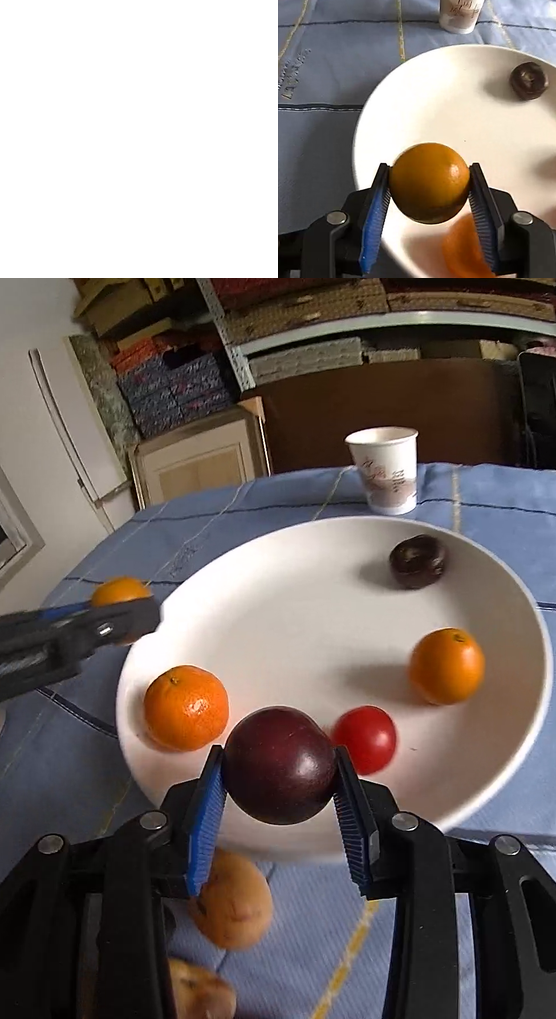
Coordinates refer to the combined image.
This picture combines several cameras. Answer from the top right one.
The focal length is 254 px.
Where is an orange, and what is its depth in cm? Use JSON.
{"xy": [430, 183], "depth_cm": 9.9}
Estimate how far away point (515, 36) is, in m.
0.367
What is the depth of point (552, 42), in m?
0.373
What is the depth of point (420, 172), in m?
0.101
